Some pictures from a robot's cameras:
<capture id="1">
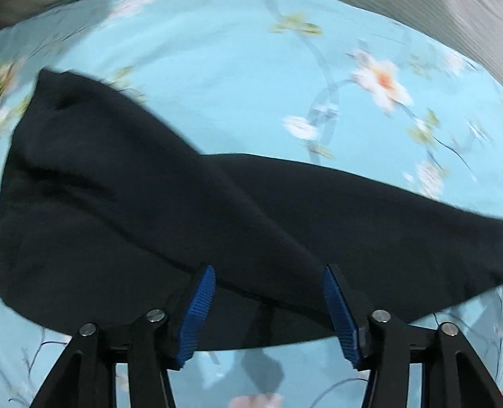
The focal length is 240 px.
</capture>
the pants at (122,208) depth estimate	18.2 cm
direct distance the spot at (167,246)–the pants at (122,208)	4.9 cm
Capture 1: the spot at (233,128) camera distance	25.7 cm
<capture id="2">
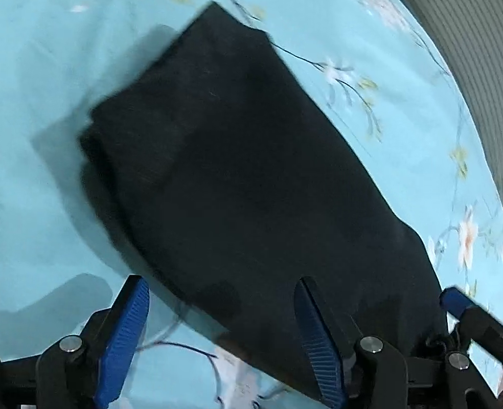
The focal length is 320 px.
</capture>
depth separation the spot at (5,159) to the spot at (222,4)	8.9 cm
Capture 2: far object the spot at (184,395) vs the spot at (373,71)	The spot at (373,71)
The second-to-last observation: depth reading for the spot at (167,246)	18.5 cm
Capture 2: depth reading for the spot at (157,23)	17.4 cm
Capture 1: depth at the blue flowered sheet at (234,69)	27.0 cm
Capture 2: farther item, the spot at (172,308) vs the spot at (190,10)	The spot at (190,10)
